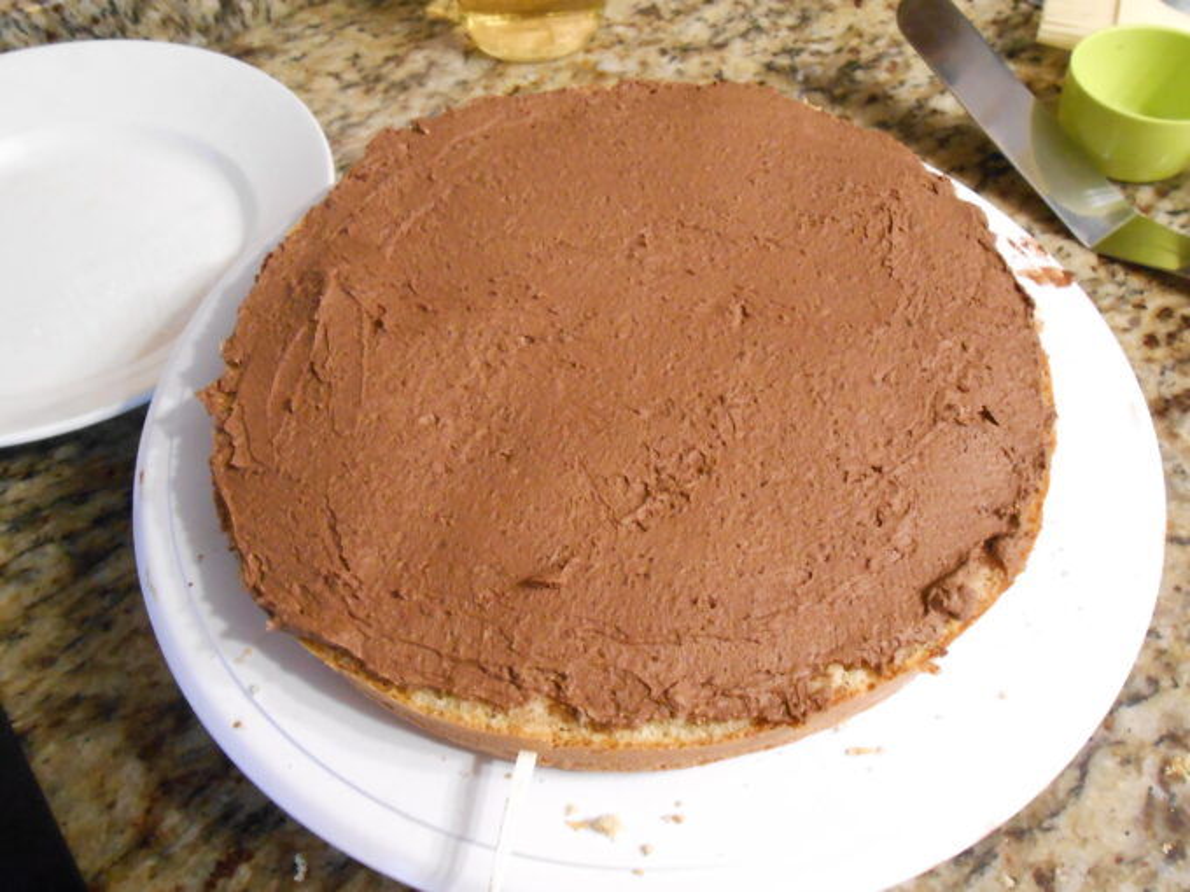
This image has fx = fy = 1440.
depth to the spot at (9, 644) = 465 mm
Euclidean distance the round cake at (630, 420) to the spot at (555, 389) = 24 mm
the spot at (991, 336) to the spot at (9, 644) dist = 322 mm
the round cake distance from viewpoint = 404 mm
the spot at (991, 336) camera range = 424 mm
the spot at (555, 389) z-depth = 412 mm
